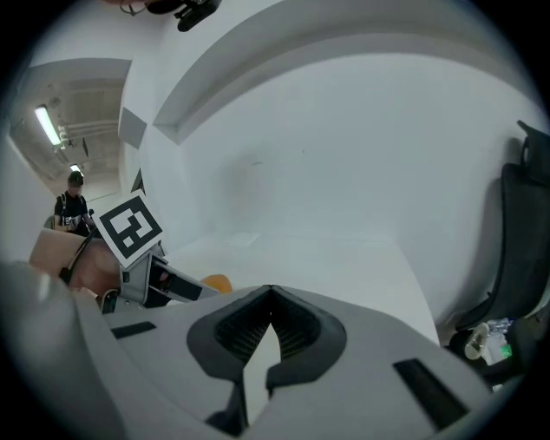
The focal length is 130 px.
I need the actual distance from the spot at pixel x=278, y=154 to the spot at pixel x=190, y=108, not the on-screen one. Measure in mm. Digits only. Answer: 640
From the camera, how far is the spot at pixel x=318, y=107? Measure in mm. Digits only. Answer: 298
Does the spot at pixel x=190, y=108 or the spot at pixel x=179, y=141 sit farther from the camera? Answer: spot at pixel x=179, y=141
